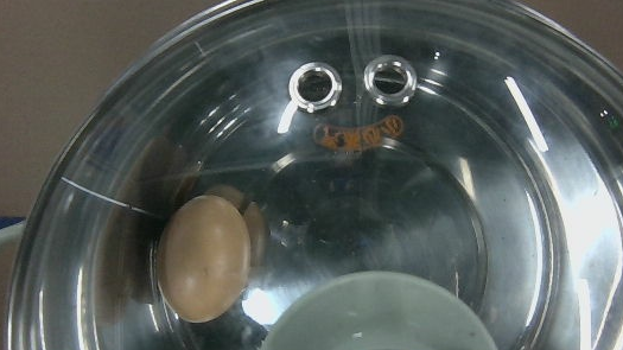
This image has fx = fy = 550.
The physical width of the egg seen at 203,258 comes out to 4.0 centimetres.
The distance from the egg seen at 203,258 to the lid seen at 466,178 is 13.1 centimetres.
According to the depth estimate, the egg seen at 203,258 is 24.3 centimetres from the camera.
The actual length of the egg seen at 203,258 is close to 5.7 centimetres.
